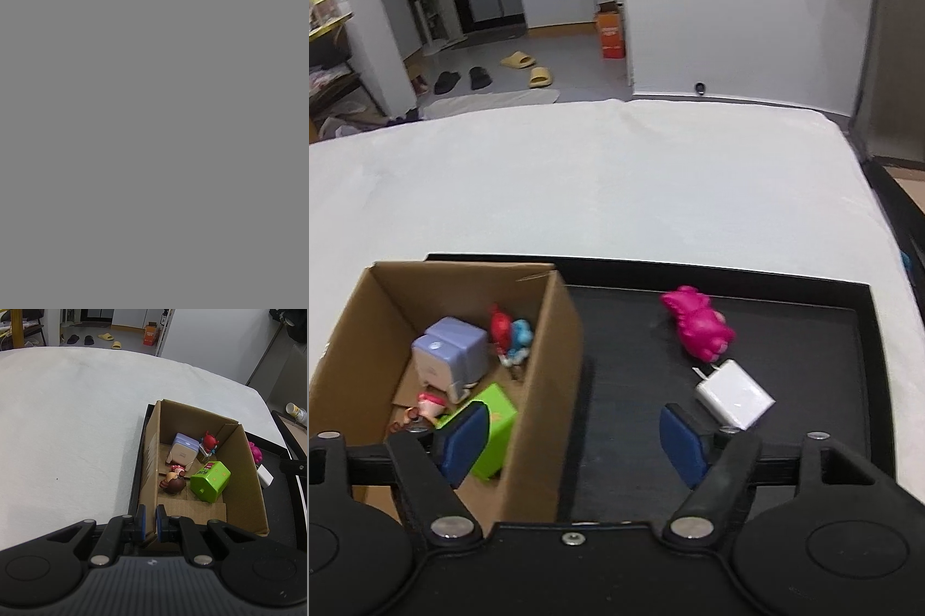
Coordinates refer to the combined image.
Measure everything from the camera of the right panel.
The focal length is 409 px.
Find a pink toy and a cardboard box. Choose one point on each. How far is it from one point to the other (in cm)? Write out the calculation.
Pink toy: at (698, 324), depth ≈ 28.9 cm
Cardboard box: at (555, 388), depth ≈ 24.4 cm
Offset in the image plane ≈ 10.9 cm
Depth offset = 28.9 − 24.4 = 4.5 cm
Straight-line distance = √(offset in the image plane² + depth offset²) = √(10.9² + 4.5²) = 11.8 cm
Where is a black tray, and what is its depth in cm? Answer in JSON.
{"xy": [807, 366], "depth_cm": 28.9}
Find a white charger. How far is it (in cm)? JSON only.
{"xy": [734, 395], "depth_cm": 26.9}
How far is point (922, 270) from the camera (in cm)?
35.6
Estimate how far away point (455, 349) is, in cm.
28.3
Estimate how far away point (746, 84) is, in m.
1.275
